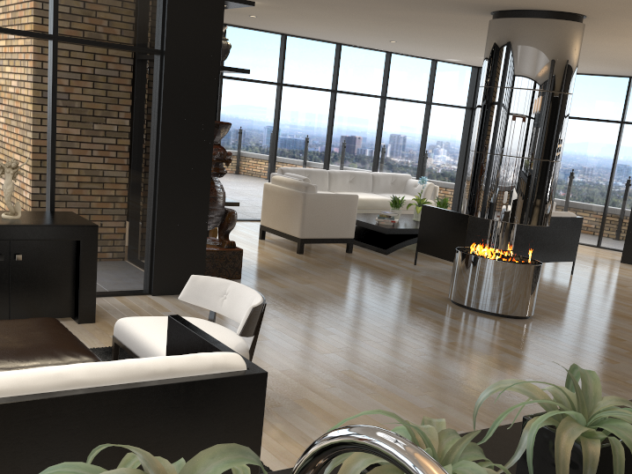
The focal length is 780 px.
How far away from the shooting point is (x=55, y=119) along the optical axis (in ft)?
20.0

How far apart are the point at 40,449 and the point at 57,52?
14.1ft

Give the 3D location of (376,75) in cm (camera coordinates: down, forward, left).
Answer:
(-256, 1271, -96)

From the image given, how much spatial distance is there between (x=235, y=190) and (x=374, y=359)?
21.3 feet

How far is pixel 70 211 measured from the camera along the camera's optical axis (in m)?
6.35

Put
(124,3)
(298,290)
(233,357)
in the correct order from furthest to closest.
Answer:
1. (298,290)
2. (124,3)
3. (233,357)

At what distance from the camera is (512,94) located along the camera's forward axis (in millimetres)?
7080

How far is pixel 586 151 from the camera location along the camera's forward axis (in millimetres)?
12982

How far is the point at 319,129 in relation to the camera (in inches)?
484

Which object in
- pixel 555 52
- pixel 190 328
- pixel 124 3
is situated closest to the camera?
pixel 190 328

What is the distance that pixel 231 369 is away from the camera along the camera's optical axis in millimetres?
2813

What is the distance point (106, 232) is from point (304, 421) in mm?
2991

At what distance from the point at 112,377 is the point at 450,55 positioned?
10.5 m

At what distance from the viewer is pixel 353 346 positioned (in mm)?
5868

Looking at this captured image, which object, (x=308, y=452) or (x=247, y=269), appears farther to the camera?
(x=247, y=269)

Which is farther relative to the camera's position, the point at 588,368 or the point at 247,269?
the point at 247,269

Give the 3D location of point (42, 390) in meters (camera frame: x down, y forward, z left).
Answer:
(0.49, 2.43, 0.87)

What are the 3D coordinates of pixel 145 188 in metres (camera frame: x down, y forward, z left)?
(-0.41, 6.67, 1.44)

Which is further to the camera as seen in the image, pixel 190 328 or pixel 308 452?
pixel 190 328

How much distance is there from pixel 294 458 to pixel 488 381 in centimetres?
202

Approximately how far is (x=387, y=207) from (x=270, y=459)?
28.0ft

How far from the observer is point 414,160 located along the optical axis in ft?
44.2

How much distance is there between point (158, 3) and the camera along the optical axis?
21.2 ft
